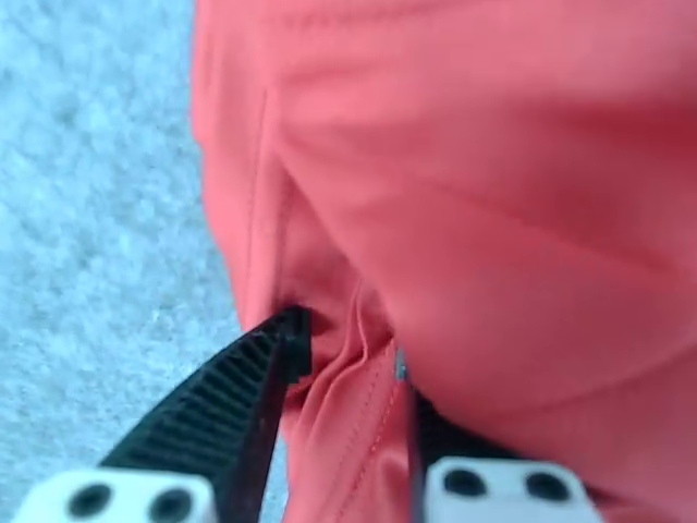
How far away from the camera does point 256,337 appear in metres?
0.114

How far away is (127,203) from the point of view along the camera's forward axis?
11.6 cm

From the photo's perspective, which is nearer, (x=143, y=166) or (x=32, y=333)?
(x=143, y=166)

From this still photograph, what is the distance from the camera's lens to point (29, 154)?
10.9 cm

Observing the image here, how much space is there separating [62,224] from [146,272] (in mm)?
22

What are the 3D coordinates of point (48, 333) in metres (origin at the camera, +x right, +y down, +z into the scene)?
(-0.083, 0.022, 0.140)

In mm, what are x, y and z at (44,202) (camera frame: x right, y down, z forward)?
(-70, -12, 117)

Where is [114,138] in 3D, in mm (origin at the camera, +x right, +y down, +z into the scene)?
(-49, -25, 106)

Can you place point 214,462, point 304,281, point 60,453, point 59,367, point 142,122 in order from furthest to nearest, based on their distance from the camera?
1. point 60,453
2. point 59,367
3. point 304,281
4. point 142,122
5. point 214,462

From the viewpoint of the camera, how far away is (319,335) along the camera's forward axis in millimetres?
131

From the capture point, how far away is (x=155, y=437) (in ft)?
0.284

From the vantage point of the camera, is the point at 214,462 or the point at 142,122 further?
the point at 142,122

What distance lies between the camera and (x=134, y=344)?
140mm

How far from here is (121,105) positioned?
0.102 meters

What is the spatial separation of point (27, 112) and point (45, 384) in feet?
0.292

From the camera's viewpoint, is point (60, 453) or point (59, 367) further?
point (60, 453)

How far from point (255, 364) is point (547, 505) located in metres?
0.060

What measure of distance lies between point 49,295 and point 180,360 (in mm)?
38

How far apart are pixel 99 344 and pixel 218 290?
0.137 feet

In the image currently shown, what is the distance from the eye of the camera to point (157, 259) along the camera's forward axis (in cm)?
12.5

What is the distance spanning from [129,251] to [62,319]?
0.033m

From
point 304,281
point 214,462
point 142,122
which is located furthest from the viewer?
point 304,281

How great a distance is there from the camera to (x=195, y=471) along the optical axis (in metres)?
0.081
